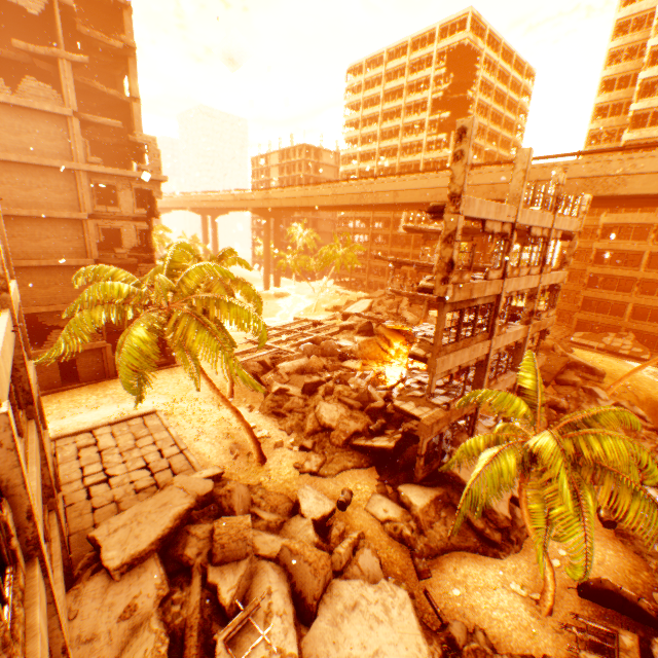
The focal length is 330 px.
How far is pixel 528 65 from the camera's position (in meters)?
59.0

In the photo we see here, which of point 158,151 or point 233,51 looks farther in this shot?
point 158,151

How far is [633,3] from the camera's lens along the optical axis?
138 feet

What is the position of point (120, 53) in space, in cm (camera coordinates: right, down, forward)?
(-1616, -2134, 2553)

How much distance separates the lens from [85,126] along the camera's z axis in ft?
75.9

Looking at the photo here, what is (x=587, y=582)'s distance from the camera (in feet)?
37.3

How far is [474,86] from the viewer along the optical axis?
55.0 meters

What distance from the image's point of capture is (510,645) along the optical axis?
10484mm

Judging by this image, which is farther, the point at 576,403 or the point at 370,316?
the point at 370,316

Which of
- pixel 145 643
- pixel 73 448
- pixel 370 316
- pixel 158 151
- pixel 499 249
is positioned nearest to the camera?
pixel 145 643

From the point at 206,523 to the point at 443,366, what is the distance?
1059 centimetres

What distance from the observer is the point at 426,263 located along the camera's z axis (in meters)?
30.4

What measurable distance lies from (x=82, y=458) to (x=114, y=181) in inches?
727

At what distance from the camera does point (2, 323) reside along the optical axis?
22.4 feet

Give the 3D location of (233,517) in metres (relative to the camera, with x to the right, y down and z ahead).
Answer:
(-3.12, 6.20, 10.80)

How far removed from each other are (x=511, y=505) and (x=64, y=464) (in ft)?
68.8

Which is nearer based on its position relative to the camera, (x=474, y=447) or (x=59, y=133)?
(x=474, y=447)

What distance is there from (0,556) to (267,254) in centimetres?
7131

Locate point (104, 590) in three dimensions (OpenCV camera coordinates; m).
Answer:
(-6.44, 7.51, 9.44)

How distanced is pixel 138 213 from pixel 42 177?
552 cm

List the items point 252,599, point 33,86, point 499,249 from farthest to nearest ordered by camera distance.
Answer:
point 33,86 → point 499,249 → point 252,599

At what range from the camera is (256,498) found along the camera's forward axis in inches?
563

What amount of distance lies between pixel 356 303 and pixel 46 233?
102ft
